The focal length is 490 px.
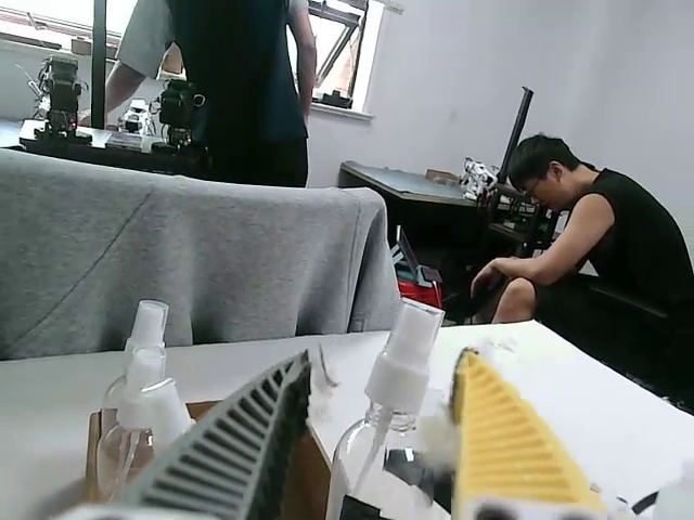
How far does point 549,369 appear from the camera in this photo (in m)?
0.70

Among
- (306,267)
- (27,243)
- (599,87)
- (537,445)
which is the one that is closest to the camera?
(537,445)

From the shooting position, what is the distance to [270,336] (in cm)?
64.9

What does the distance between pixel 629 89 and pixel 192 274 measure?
3.05 meters

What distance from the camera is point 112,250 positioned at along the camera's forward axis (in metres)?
0.51

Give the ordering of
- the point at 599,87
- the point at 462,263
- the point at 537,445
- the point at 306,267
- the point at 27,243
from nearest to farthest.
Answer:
1. the point at 537,445
2. the point at 27,243
3. the point at 306,267
4. the point at 462,263
5. the point at 599,87

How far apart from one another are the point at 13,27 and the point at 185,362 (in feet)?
6.58

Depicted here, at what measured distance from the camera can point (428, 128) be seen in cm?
275.3

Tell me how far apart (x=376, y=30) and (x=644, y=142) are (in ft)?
5.36

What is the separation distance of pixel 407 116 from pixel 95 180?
7.808ft

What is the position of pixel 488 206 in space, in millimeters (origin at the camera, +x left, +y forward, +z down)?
(-597, 2097, -236)

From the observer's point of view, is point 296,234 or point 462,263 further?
point 462,263

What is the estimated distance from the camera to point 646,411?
24.91 inches

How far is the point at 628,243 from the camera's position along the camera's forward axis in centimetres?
136.3

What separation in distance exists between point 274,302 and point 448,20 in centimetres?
242.7

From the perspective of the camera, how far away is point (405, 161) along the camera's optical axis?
276.3 centimetres

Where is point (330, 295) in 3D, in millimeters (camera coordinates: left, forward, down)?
(26, 678, 47)

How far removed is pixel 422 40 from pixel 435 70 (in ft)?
0.57

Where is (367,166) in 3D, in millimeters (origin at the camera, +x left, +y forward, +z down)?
(-99, 2685, -523)

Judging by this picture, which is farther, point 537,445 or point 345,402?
point 345,402

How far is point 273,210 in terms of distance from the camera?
0.56 m

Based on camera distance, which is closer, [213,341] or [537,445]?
[537,445]

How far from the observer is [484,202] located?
2126mm
